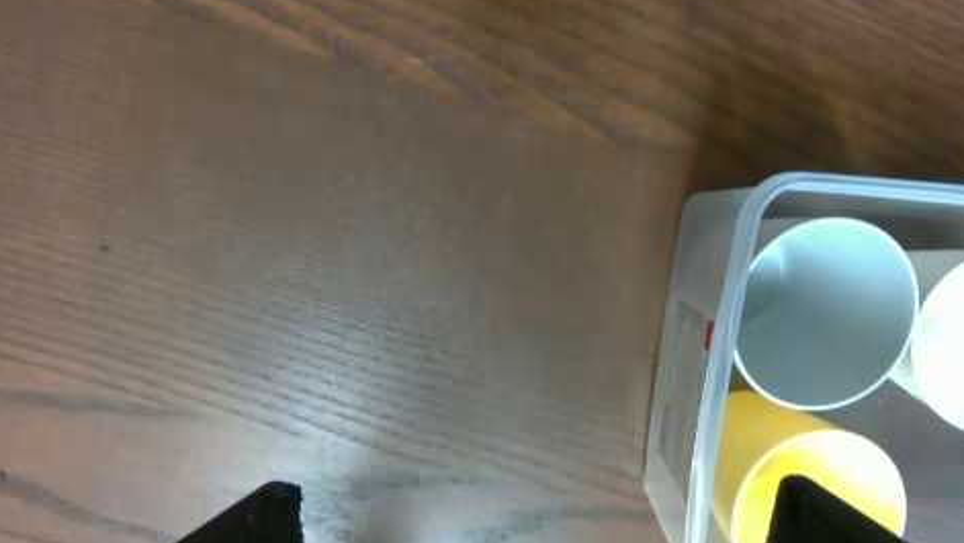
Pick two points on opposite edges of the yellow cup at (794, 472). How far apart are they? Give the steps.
Actual span ≈ 7.1 cm
Edges: (712, 510), (867, 440)
Span in the image = √((867 - 712)² + (510 - 440)²) = 170 px
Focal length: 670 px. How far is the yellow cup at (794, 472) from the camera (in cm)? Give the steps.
Distance from the camera = focal length · actual span / span in the image = 670 · 7.1 / 170 = 28.0 cm
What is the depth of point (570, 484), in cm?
35.3
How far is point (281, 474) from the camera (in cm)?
33.4
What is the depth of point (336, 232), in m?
0.32
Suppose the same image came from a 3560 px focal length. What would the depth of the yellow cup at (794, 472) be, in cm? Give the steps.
Distance from the camera = focal length · actual span / span in the image = 3560 · 7.1 / 170 = 148.7 cm
